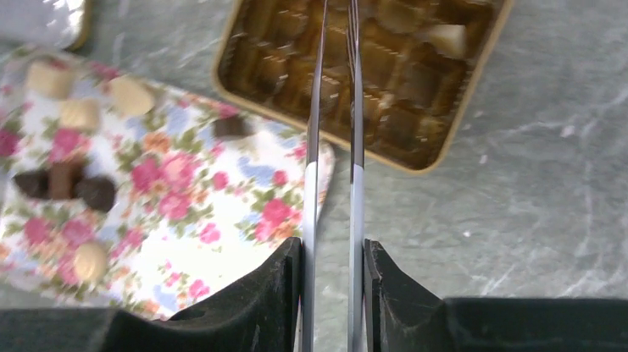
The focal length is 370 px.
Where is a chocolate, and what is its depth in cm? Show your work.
Pixel: (95, 188)
Endpoints: (95, 177), (95, 210)
Size in the image = 210 - 177 = 33 px
Physical size ~ 3.0 cm
Distance from the camera = focal length * physical size / size in the image = 370 * 3.0 / 33 = 33.6 cm
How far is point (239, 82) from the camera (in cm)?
28.4
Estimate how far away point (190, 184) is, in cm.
33.0
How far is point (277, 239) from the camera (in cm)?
33.2
